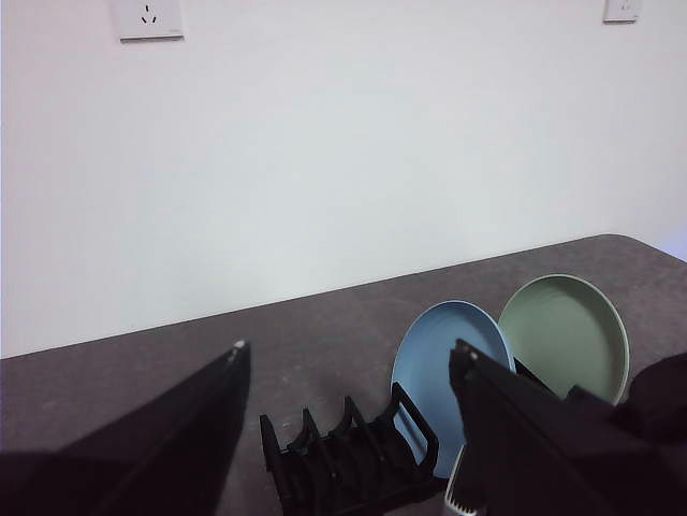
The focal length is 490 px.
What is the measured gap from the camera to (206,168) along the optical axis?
0.789 metres

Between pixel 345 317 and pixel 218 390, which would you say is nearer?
pixel 218 390

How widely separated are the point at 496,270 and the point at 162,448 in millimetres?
993

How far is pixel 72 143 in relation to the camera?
2.333ft

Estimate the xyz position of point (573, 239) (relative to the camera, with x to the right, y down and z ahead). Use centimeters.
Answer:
(52.0, -4.6, 114.7)

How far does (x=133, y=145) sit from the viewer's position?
74.0 cm

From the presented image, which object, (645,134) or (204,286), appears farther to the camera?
(645,134)

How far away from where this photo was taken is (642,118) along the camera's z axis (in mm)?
1036

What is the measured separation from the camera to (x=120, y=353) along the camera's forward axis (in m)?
0.804

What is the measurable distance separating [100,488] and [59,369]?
83.3cm

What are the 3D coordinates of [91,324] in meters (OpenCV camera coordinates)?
(-0.442, 0.111, 0.833)

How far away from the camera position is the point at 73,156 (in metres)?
0.719

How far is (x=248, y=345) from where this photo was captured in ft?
2.671

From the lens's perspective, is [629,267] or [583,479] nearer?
[583,479]

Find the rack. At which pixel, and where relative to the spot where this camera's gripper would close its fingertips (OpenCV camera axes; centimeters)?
(344,468), offset (-0.9, 21.6, 43.4)

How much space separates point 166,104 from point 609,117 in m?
0.852

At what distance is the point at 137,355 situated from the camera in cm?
80.0

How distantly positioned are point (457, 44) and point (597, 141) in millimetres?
399
